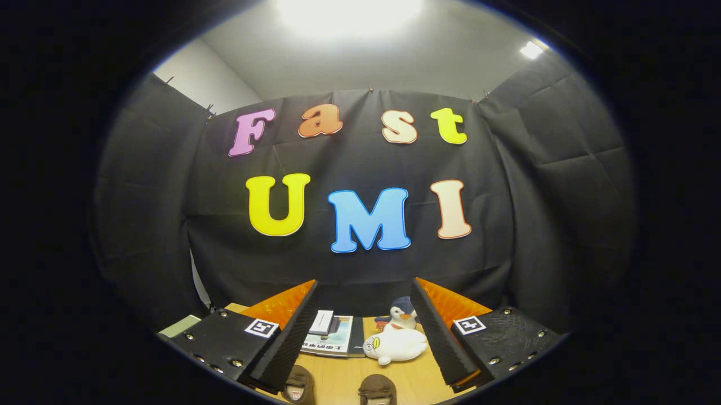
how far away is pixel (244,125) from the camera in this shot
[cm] It's about 84.2 cm away.
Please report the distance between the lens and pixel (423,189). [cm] Pixel (423,189) sits about 81.8 cm away.
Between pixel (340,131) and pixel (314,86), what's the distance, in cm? It's about 126.0 cm.
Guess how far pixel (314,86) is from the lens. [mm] I'd estimate 1461 mm.
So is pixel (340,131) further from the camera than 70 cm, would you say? Yes
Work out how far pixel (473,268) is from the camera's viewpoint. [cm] Around 73.9 cm.
